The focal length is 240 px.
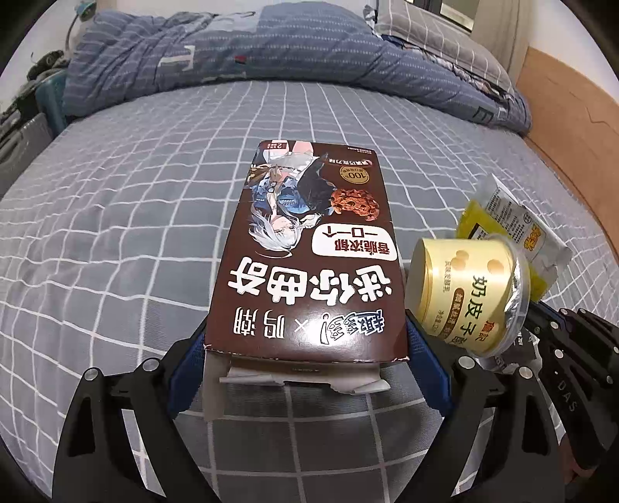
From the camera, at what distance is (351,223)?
12.5 centimetres

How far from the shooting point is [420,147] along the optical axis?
36.6cm

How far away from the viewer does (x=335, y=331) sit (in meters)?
0.094

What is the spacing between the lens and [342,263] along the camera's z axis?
0.111 m

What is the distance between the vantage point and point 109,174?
0.240 m

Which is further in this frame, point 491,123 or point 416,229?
point 491,123

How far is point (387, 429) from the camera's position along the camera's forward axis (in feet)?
0.364

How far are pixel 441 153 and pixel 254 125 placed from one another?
34.1cm

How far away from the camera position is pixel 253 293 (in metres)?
0.101

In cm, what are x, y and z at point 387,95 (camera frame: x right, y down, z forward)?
(26.1, -51.7, 61.7)

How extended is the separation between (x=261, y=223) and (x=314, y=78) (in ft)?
2.297

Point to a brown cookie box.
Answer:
(309,255)

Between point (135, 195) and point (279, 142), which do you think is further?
point (135, 195)

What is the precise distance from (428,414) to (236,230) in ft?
0.541

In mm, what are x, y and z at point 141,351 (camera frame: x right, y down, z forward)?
(-108, 63, 119)

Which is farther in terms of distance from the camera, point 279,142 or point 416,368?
point 279,142

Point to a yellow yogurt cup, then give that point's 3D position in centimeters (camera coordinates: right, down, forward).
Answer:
[464,294], at (8.6, 2.2, 10.9)

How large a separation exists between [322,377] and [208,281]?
0.106 m

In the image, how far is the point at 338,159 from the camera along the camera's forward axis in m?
0.154
